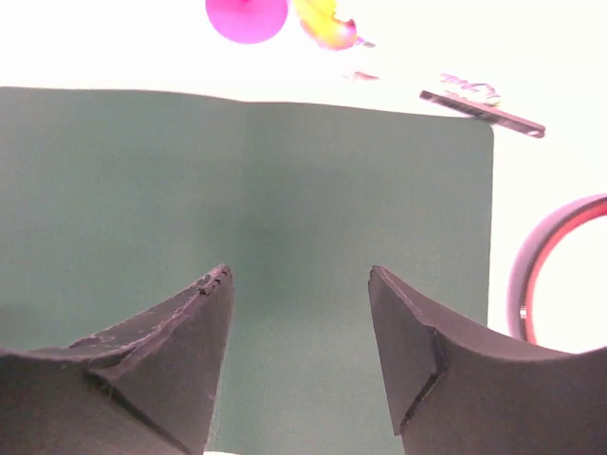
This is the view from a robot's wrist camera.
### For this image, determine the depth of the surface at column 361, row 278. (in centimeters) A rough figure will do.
Around 31 centimeters

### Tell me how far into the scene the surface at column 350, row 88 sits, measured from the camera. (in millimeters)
Around 324 millimeters

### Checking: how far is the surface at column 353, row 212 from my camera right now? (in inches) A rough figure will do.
Around 12 inches

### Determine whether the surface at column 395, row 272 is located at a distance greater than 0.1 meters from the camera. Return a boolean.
True

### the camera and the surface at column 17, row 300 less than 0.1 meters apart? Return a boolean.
False

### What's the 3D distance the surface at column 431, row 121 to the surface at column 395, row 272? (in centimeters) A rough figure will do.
Around 14 centimeters

